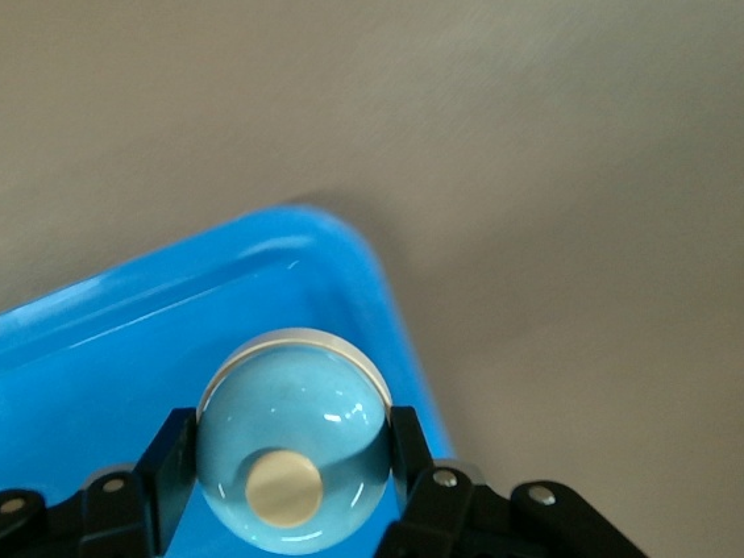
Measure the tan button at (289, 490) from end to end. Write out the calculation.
Actual size ≈ 1.9 cm
Edges: (248, 477), (320, 501)
Size in pixels = √((320 - 248)² + (501 - 477)²) = 76 px
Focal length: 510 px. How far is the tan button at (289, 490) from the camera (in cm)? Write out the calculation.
Depth = focal length × actual size / size in pixels = 510 × 1.9 / 76 = 12.8 cm
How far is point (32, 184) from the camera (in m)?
0.209
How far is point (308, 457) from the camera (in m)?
0.132
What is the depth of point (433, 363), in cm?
22.8
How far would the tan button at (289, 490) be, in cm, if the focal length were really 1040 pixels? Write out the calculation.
Depth = focal length × actual size / size in pixels = 1040 × 1.9 / 76 = 26.0 cm
